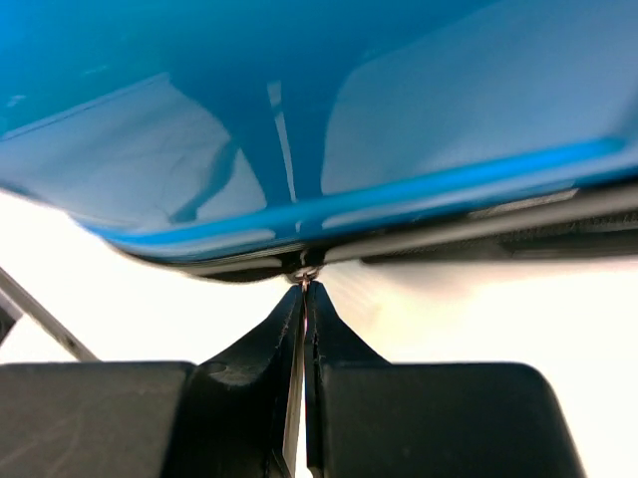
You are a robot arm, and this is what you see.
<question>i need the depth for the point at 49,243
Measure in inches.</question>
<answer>12.3</answer>
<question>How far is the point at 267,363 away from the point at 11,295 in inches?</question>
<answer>13.2</answer>
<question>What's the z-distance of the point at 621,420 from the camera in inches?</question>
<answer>7.4</answer>
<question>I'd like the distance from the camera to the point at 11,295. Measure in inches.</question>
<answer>12.2</answer>
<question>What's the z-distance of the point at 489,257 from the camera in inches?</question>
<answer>8.6</answer>
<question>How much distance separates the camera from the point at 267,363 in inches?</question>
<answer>3.0</answer>
